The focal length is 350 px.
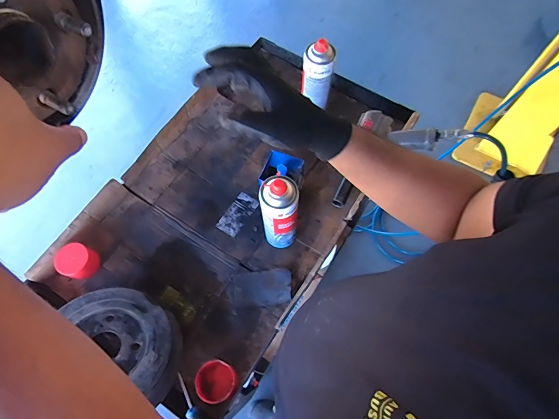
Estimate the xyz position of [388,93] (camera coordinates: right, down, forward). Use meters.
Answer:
(0.734, -0.785, 2.343)

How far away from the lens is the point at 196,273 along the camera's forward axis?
710 millimetres

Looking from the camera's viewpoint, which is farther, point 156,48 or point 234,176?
point 156,48

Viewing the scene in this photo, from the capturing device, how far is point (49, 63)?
0.304 meters

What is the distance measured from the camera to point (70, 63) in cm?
33.0

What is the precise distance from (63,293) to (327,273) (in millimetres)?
1025

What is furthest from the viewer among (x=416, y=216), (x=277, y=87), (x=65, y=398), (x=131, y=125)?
(x=131, y=125)

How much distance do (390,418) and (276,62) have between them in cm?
89.9

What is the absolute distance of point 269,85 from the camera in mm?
376

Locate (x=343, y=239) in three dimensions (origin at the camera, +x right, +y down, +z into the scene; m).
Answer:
(0.288, 0.138, 1.570)

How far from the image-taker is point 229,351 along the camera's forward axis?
657 mm

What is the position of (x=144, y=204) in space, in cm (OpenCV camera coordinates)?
(-29.9, -1.0, 76.9)

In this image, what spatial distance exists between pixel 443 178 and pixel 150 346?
0.527 meters

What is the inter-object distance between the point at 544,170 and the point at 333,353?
2304 millimetres

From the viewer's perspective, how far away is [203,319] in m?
0.679

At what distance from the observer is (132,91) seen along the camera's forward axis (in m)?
1.988

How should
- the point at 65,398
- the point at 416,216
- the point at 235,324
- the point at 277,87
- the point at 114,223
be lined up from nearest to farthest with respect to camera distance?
1. the point at 65,398
2. the point at 277,87
3. the point at 416,216
4. the point at 235,324
5. the point at 114,223

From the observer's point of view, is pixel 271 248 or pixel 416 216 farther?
pixel 271 248

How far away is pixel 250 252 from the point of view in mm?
727

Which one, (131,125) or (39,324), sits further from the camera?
(131,125)

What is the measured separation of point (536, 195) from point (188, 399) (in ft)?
1.941

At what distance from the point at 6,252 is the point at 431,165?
1920mm

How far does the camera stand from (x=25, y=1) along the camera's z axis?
10.92 inches
